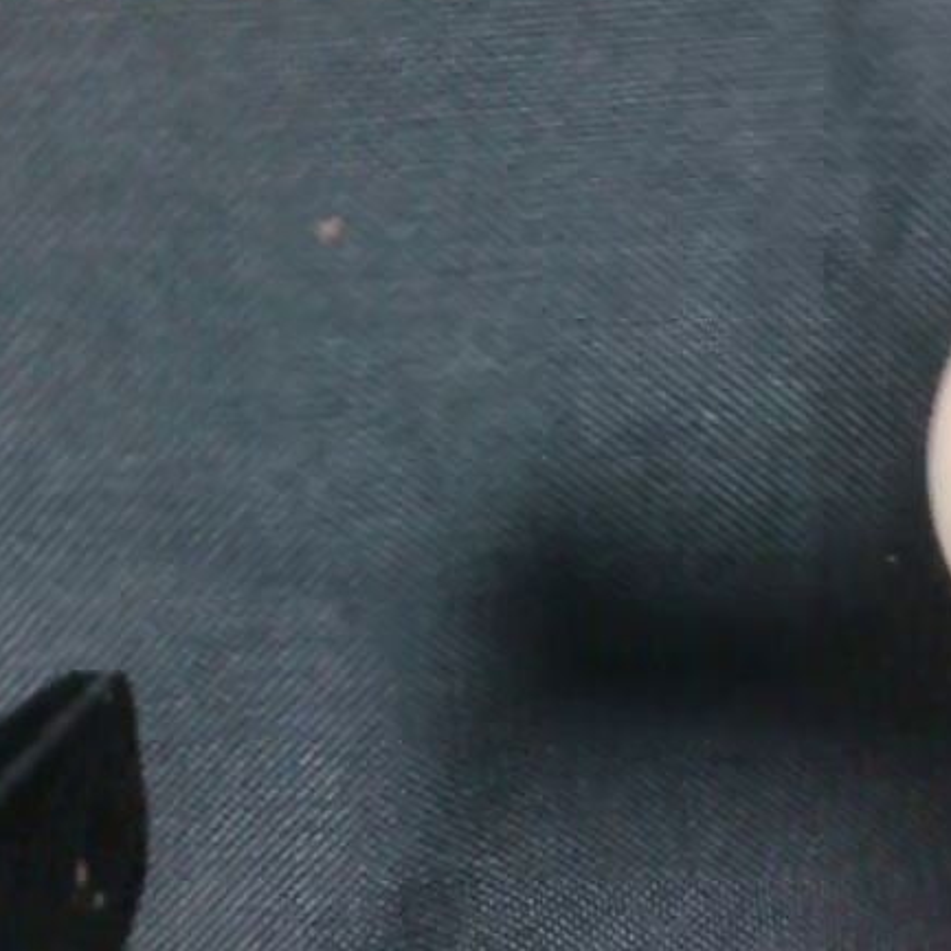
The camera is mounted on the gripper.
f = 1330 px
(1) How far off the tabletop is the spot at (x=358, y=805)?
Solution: 0.0 cm
